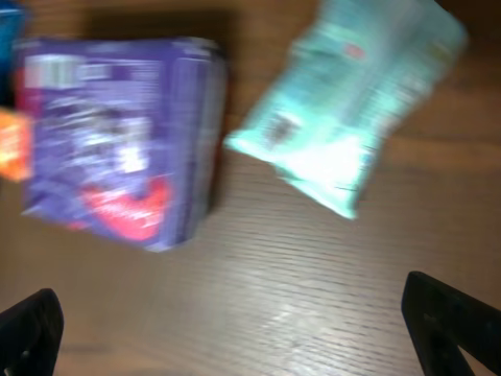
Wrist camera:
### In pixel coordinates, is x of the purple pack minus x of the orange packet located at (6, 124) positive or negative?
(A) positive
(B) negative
A

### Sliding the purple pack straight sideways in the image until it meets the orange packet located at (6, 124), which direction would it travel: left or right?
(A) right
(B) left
B

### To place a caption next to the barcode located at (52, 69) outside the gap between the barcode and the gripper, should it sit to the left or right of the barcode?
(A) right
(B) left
B

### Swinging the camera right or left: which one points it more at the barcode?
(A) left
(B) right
A

